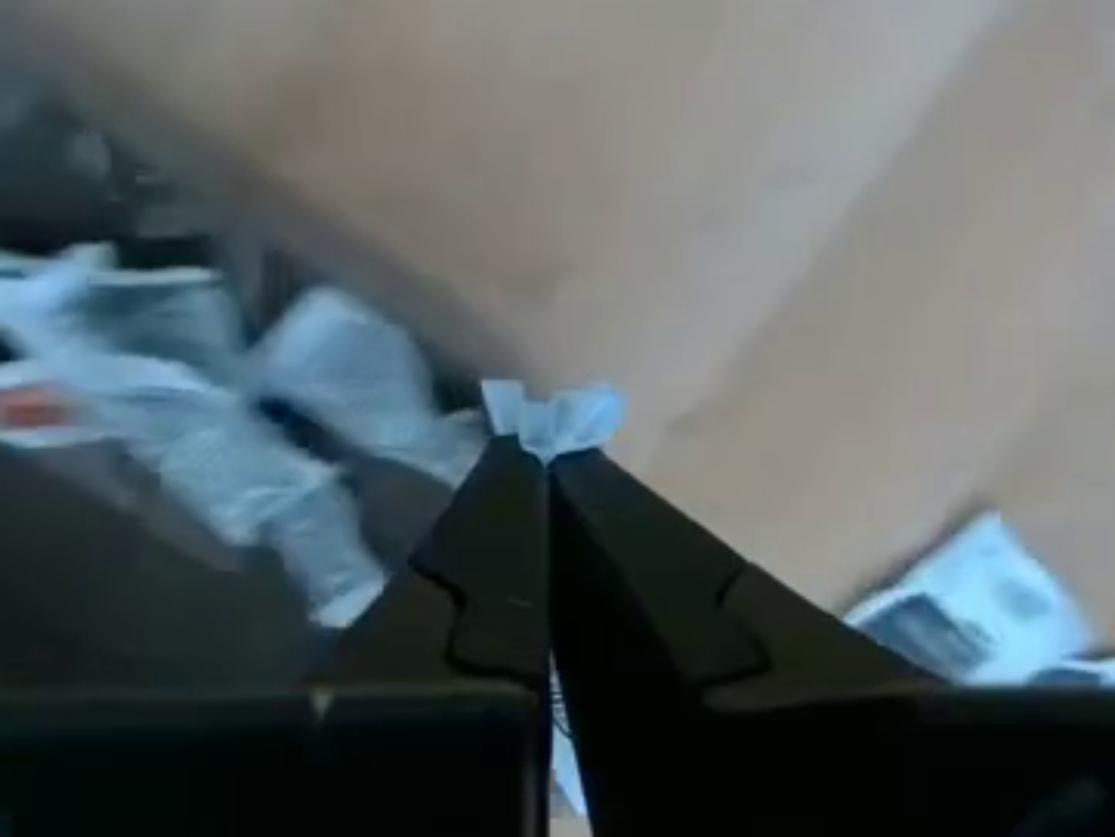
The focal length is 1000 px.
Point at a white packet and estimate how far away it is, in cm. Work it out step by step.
Location: (341, 362)
Edges: (347, 437), (408, 334)
Size in pixels = sqrt((408 - 347)^2 + (437 - 334)^2) = 120 px
Physical size: about 2.6 cm
Distance = focal length * physical size / size in pixels = 1000 * 2.6 / 120 = 21.7 cm
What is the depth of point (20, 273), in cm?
18.6
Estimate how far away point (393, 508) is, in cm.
22.5
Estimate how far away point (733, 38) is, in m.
0.20
